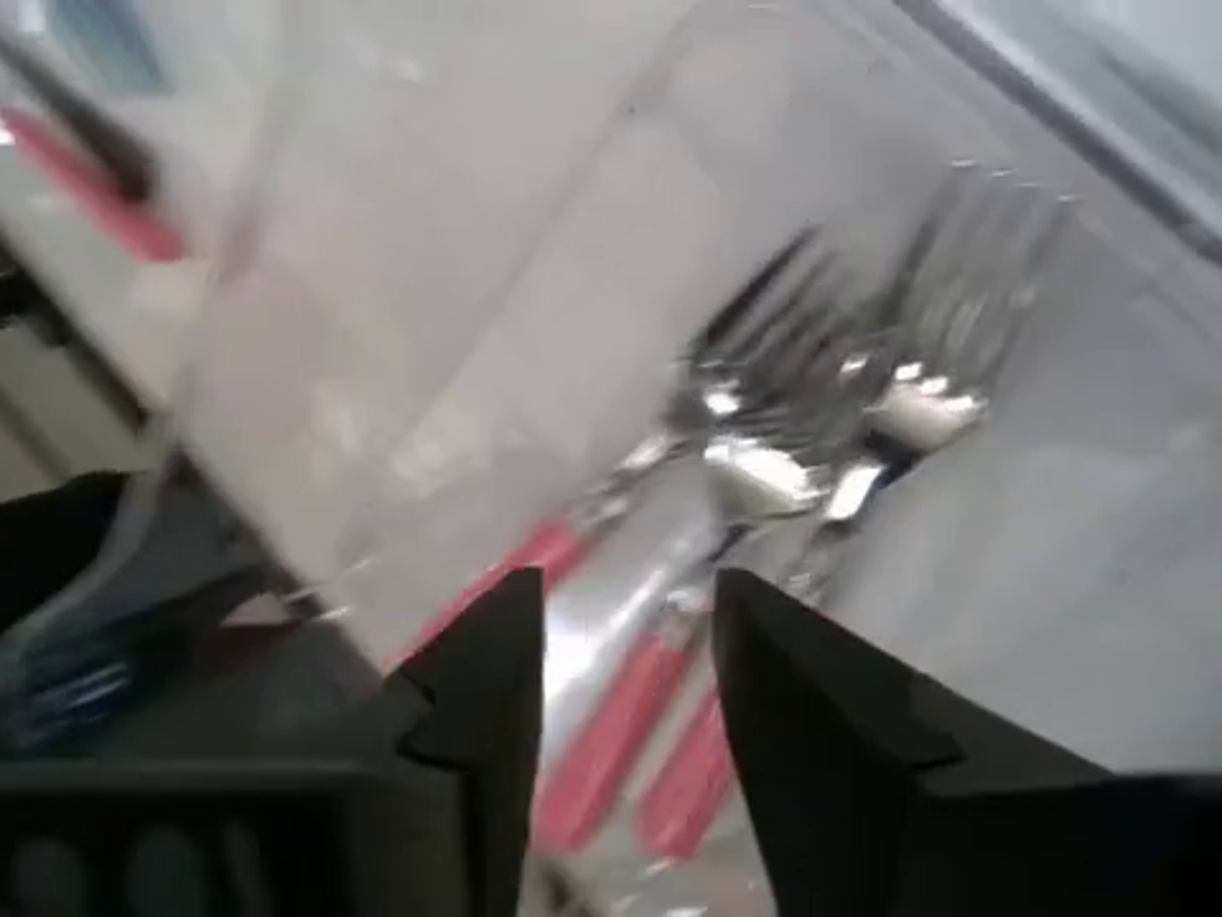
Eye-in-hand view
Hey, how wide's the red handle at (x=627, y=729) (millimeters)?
17 mm
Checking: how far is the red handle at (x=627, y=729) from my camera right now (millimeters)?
226 mm
